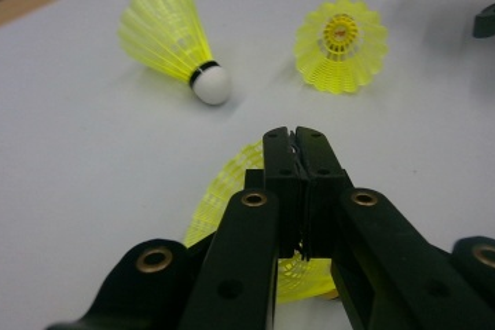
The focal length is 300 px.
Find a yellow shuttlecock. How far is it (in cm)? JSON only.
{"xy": [164, 40], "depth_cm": 20.0}
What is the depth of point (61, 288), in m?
0.14
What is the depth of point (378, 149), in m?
0.20
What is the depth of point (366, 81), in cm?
22.1
